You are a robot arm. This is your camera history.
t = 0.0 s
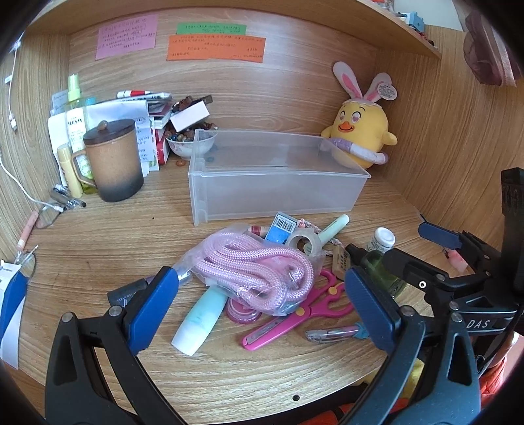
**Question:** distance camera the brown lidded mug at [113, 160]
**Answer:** It's 223 millimetres away.

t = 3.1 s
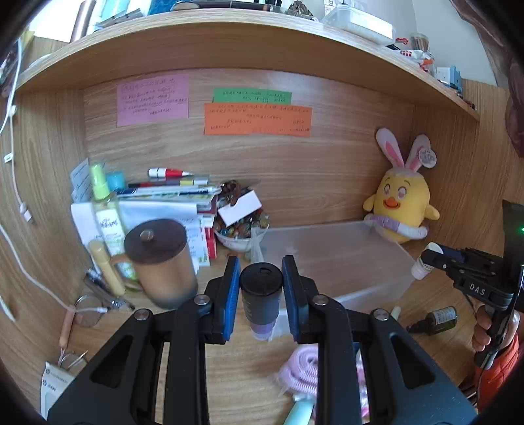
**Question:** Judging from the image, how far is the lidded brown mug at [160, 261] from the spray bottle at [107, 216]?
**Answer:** It comes to 98 millimetres.

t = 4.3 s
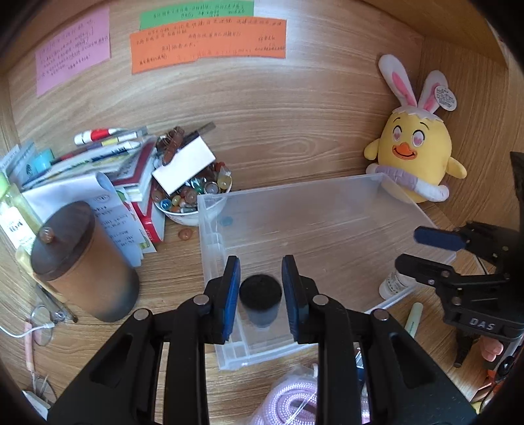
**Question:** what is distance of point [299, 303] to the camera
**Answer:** Estimated at 77 millimetres.

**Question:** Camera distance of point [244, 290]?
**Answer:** Close to 107 millimetres.

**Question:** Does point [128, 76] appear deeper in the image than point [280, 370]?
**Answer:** yep

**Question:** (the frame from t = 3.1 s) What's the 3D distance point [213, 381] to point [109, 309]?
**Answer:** That's roughly 202 millimetres.

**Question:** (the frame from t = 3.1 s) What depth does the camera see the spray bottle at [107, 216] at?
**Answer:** It's roughly 204 millimetres from the lens.

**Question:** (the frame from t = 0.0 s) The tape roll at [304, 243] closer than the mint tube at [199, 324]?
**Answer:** nope

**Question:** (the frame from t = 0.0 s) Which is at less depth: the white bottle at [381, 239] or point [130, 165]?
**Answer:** The white bottle at [381, 239] is closest.

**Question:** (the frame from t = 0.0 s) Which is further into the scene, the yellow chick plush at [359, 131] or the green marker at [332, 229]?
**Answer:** The yellow chick plush, it's more distant.

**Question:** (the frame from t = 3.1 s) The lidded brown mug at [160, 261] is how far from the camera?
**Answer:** It's roughly 210 millimetres from the lens.

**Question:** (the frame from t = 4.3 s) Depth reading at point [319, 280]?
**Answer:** Approximately 217 millimetres.

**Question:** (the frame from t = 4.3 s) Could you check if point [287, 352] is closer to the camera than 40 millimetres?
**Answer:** nope

